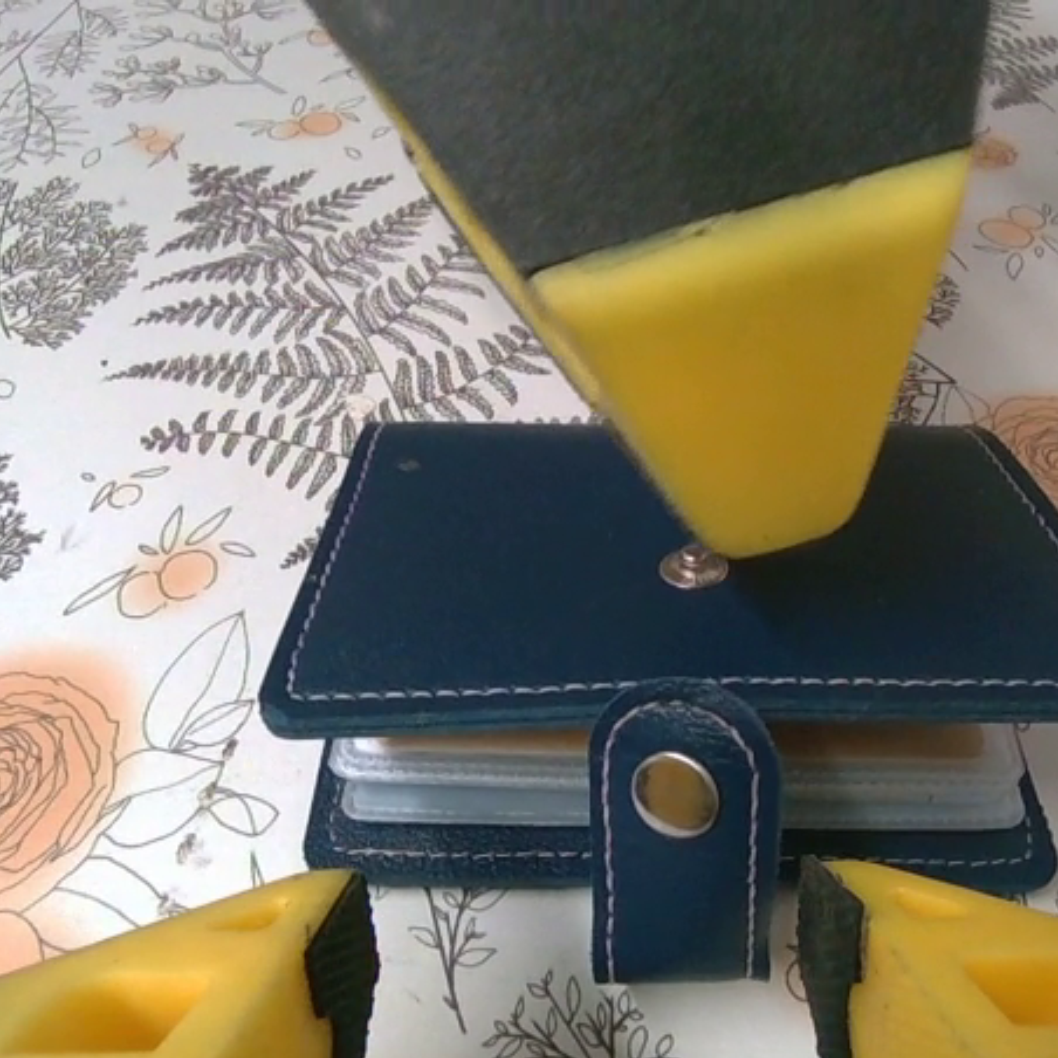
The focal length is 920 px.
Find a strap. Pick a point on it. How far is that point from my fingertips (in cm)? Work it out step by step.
Where the fingertips would meet: pixel (589, 909), depth ~ 9.3 cm
Strap: pixel (686, 829), depth ~ 9.9 cm
Ahead = object depth - fingertip depth = 9.9 - 9.3 = 0.6 cm
Right of the fingertips ~ 1.1 cm
Down from the fingertips ~ -0.7 cm
Straight-line distance = sqrt(ahead**2 + right**2 + down**2) = sqrt(0.6**2 + 1.1**2 + (-0.7)**2) = 1.4 cm
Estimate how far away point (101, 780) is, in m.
0.136
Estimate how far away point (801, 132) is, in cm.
6.6
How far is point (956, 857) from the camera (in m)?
0.123
